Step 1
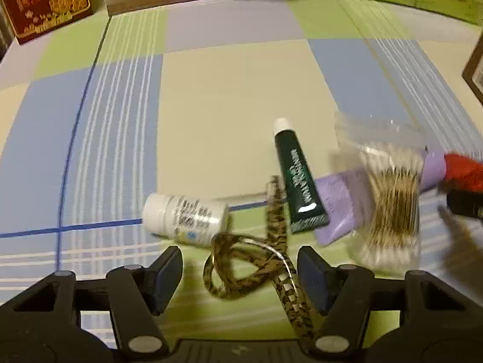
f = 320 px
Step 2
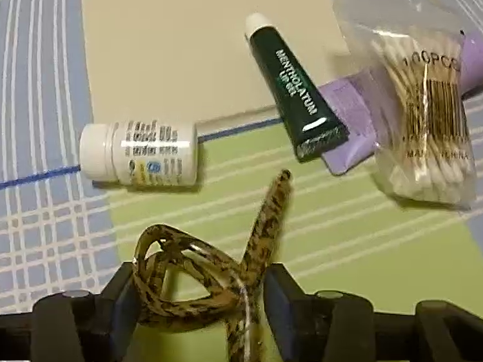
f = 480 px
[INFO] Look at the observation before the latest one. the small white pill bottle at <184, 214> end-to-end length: 0.05 meters
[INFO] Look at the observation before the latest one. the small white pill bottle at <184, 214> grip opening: 0.03 meters
